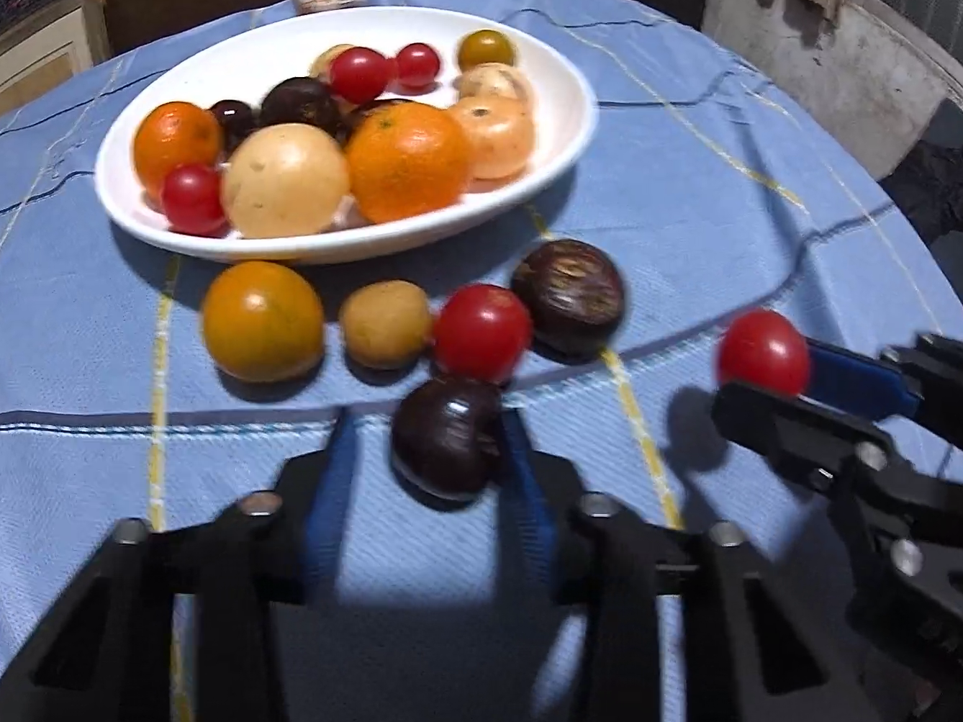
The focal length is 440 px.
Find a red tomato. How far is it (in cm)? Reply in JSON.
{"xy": [484, 327], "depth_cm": 11.8}
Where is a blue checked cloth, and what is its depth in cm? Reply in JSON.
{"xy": [47, 340], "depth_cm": 14.2}
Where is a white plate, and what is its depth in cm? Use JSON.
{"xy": [247, 64], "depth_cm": 25.0}
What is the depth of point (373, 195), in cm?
14.1
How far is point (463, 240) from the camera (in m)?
0.173
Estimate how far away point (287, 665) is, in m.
0.087
